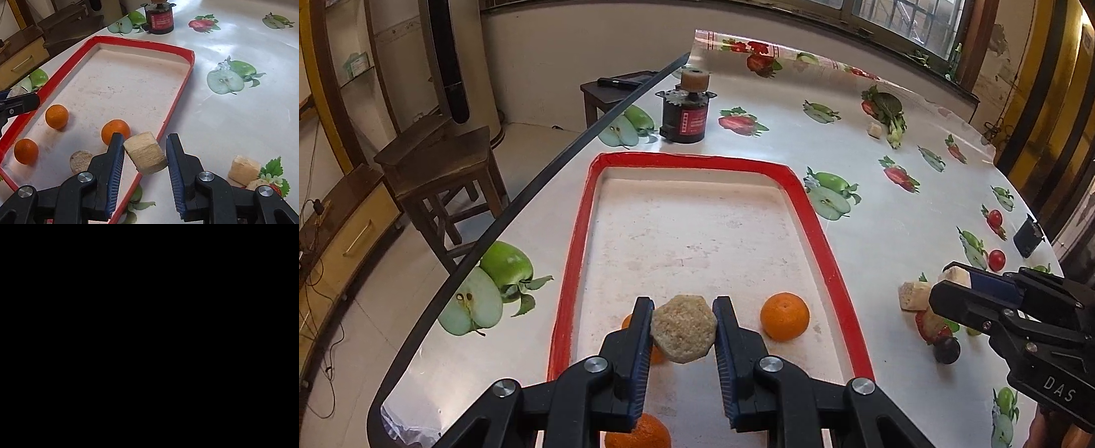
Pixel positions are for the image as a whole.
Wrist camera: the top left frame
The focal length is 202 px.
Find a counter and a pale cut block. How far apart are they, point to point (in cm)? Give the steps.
Counter: at (269, 111), depth ≈ 23.8 cm
Pale cut block: at (145, 153), depth ≈ 10.5 cm
Difference across the image ≈ 17.3 cm
Depth difference = 23.8 − 10.5 = 13.3 cm
Distance = √(difference across the image² + depth difference²) = √(17.3² + 13.3²) = 21.8 cm
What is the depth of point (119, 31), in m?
0.432
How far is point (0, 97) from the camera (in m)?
0.174
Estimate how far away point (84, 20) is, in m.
1.256
